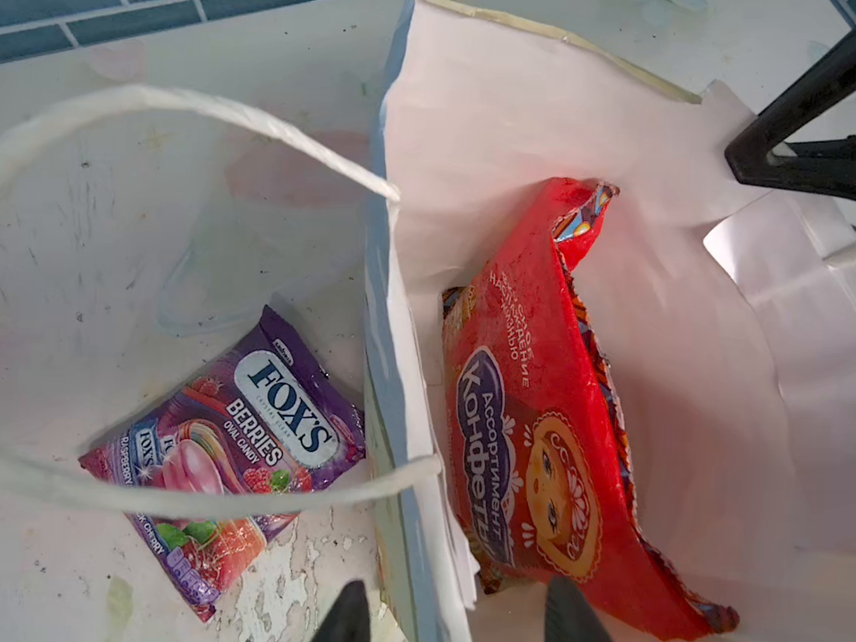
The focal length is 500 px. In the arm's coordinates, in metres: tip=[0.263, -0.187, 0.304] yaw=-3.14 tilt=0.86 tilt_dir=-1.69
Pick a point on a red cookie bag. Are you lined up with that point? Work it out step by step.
Red cookie bag: at (543, 425)
Spot straight below the gripper: (443, 574)
Offset right in the image ≈ 0.058 m
Offset up in the image ≈ 0.049 m
Image right, in the arm's axes = (cos(yaw), sin(yaw)) = (cos(-3.14), sin(-3.14)) = (-1.000, -0.002)
Image up, in the arm's axes = (-sin(yaw), cos(yaw)) = (0.002, -1.000)
Move = offset right × image right + offset up × image up = 0.058 × (-1.000, -0.002) + 0.049 × (0.002, -1.000) = (-0.058, -0.049) m
Goal = tip + move = (0.263, -0.187) + (-0.058, -0.049) = (0.205, -0.236) m
Distance to move = √((-0.058)² + (-0.049)²) = 0.076 m
Lined up (within 0.02 m)? 0.076 ≥ 0.02, so no
